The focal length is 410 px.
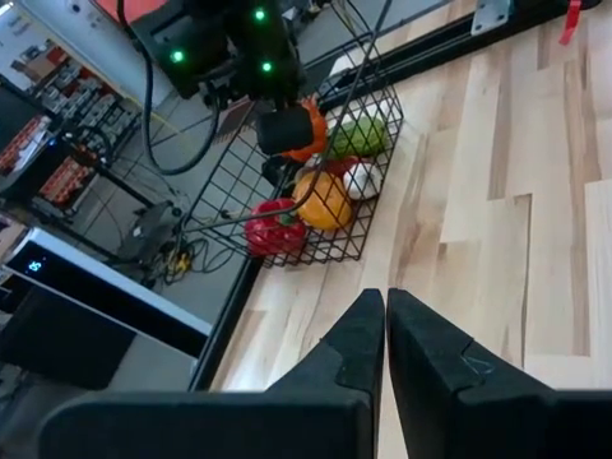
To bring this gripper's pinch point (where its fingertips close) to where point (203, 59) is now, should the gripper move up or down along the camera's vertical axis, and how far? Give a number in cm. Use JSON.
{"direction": "up", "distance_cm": 17.3}

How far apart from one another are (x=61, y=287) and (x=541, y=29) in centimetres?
169.6

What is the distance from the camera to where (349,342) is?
0.241ft

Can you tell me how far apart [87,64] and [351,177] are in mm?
6383

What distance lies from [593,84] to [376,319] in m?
0.443

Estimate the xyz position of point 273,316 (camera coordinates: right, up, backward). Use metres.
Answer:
(-0.038, -0.106, -0.506)

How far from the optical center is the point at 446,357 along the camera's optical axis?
6.6 cm

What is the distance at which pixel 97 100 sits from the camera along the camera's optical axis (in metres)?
6.034

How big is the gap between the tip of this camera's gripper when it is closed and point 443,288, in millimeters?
283

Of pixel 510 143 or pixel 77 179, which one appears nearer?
pixel 510 143

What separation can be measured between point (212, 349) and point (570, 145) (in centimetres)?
45.7

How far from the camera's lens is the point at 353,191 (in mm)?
499

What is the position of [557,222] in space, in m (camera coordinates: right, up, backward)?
(0.214, 0.006, -0.330)

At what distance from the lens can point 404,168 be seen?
1.662 feet

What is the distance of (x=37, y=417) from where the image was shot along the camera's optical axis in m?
2.787

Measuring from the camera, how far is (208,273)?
2.553 meters

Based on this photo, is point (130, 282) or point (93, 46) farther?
point (93, 46)

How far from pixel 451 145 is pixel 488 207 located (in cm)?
11.5

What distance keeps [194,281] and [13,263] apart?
1.155 m

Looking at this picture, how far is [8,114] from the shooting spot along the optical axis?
269.3 centimetres

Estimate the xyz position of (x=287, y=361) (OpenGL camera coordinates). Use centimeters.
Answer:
(-1.9, -14.2, -44.6)

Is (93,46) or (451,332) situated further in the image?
(93,46)

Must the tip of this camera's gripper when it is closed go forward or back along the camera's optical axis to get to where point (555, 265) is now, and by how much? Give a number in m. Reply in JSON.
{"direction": "forward", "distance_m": 0.203}

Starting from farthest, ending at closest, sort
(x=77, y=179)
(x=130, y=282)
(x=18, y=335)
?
(x=77, y=179)
(x=18, y=335)
(x=130, y=282)

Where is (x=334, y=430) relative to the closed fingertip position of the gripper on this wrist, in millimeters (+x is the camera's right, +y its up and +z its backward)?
(-18, 3, 72)

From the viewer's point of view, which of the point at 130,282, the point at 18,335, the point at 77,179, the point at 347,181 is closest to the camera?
the point at 347,181

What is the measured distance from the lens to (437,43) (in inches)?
24.44
